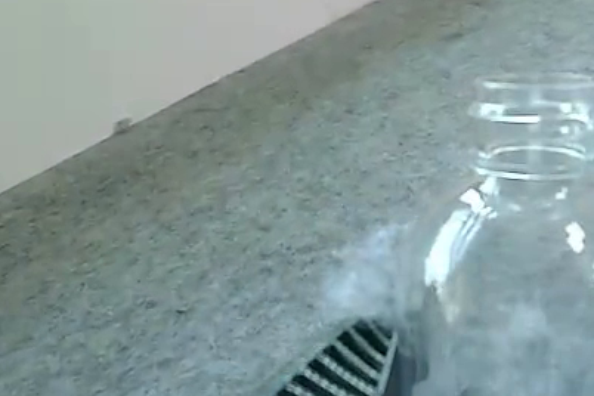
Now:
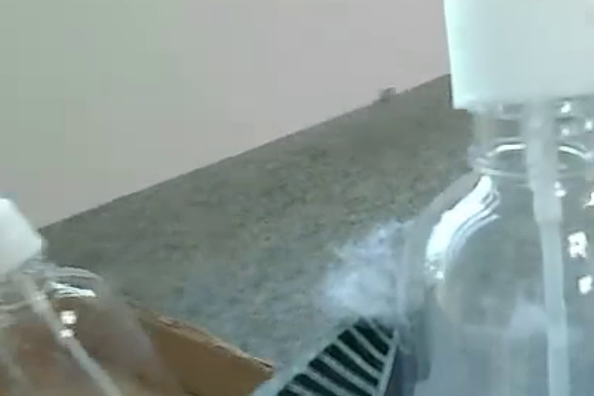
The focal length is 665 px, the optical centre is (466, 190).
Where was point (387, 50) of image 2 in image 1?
[114, 77]
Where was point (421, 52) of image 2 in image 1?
[155, 73]
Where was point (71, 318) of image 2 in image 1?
out of view
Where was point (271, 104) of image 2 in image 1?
out of view
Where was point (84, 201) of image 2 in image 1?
out of view
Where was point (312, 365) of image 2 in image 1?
on the gripper
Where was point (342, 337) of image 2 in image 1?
on the gripper
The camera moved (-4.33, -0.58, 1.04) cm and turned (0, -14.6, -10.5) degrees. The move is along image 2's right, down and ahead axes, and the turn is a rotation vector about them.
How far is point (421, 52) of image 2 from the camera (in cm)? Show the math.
Same point in image 1: (155, 73)
Lens distortion: small
Without the rotation = (155, 73) rotated by (0, 14.6, 10.5) degrees = (366, 46)
Disparity in x = 366 − 421 = -55 px
Pixels from centre = 366 − 466 = -100 px
Depth = (focal length × move right − pixels from centre × move ahead) / disparity = (665 × (-4.33) − (-100) × 1.04) / (-55) = (-2879.45 − (-104)) / (-55) = -2775.45 / (-55) = 50.5 cm
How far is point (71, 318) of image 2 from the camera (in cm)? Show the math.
Same point in image 1: out of view, so can't triangulate
Depth by eye ≈ 20.6 cm
